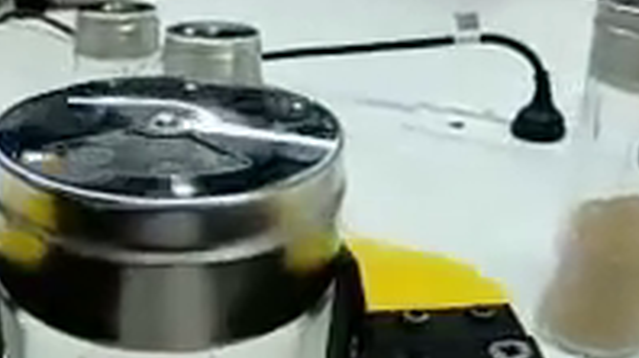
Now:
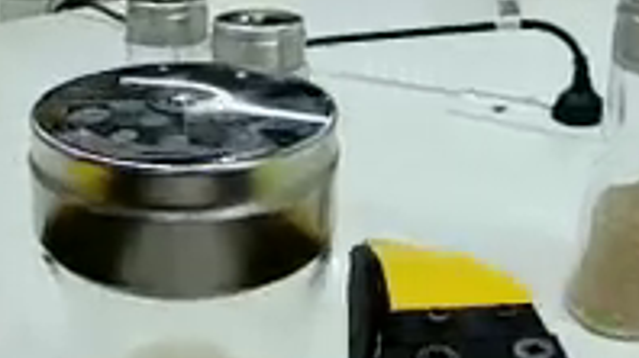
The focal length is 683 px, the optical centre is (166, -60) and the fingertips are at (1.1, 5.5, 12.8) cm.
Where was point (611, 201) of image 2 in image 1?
[583, 217]
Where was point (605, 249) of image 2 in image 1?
[578, 266]
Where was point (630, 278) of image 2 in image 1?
[605, 296]
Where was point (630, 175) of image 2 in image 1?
[603, 191]
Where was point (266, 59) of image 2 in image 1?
[221, 72]
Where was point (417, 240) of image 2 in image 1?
[395, 239]
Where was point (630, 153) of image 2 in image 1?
[603, 168]
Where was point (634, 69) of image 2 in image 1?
[611, 83]
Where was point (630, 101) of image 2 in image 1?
[605, 115]
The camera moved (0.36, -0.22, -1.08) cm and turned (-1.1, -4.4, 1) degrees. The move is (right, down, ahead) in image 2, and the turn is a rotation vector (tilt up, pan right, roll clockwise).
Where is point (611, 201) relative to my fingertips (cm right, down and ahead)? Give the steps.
Same point in image 1: (583, 217)
Lens distortion: too large to triangulate
Depth by eye ~ 18.3 cm
Right of the camera ~ 15.1 cm
Down from the camera ~ 8.9 cm
Offset = (right, down, depth) - fingertips = (15.1, 8.9, 18.3) - (1.1, 5.5, 12.8) = (14.0, 3.4, 5.5) cm
Would closing now pinch that exact spot? no
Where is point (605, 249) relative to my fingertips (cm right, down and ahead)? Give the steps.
Same point in image 1: (578, 266)
Lens distortion: too large to triangulate
Depth by eye ~ 18.4 cm
Right of the camera ~ 15.3 cm
Down from the camera ~ 10.9 cm
Offset = (right, down, depth) - fingertips = (15.3, 10.9, 18.4) - (1.1, 5.5, 12.8) = (14.2, 5.4, 5.6) cm
Would closing now pinch that exact spot? no
